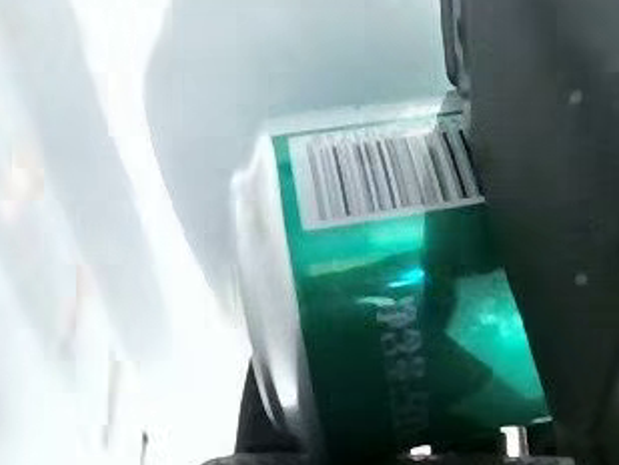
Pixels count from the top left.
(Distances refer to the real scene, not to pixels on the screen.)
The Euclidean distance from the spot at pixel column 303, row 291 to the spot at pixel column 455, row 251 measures 2 centimetres.
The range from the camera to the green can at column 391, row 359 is 8 centimetres.
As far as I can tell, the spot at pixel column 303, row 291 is 7 centimetres from the camera.
